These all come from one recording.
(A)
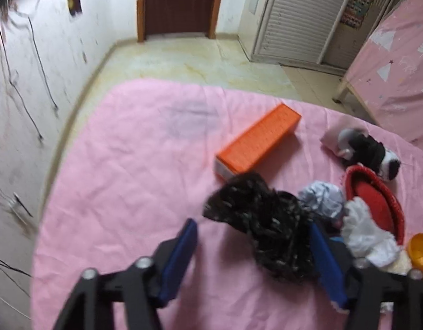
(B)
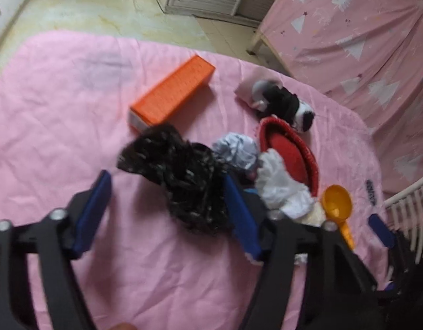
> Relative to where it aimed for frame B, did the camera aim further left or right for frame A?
left
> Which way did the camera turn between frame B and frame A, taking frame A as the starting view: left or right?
right
